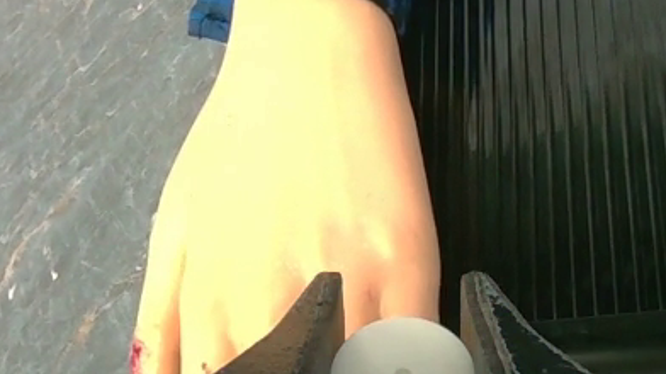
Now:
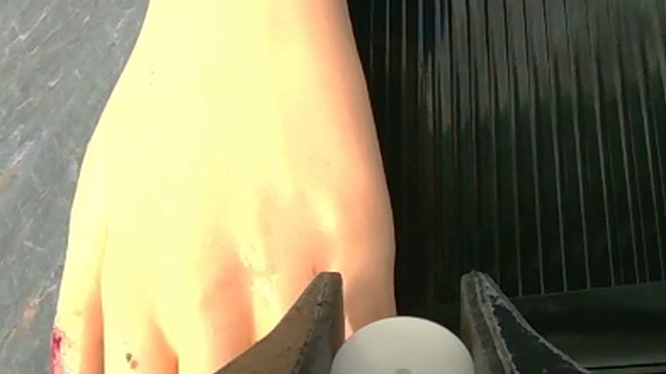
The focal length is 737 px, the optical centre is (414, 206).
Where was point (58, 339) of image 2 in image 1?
[138, 349]
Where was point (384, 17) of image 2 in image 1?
[433, 66]
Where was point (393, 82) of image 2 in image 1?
[440, 124]
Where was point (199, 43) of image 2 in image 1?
[273, 89]
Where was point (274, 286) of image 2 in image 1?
hidden
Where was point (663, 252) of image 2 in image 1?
out of view
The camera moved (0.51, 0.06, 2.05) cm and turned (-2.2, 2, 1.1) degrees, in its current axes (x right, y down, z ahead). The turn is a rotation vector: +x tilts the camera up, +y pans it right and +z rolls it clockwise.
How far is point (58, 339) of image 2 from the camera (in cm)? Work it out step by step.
Match in image 1: (138, 349)
Lens distortion: small
With the camera's turn undone = (138, 349) rotated by (2.2, -2, -1.1) degrees = (113, 327)
Disparity in x = 113 - 58 = 55 px
Pixels from centre = 113 - 414 = -301 px
Depth = (focal length * move right - pixels from centre * move ahead) / disparity = (737 * 0.51 - (-301) * 2.05) / 55 = (375.87 - (-617.05)) / 55 = 992.92 / 55 = 18.1 cm
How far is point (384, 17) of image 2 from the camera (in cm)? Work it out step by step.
Match in image 1: (433, 66)
Lens distortion: small
With the camera's turn undone = (433, 66) rotated by (2.2, -2, -1.1) degrees = (404, 36)
Disparity in x = 404 - 384 = 20 px
Pixels from centre = 404 - 414 = -10 px
Depth = (focal length * move right - pixels from centre * move ahead) / disparity = (737 * 0.51 - (-10) * 2.05) / 20 = (375.87 - (-20.5)) / 20 = 396.37 / 20 = 19.8 cm
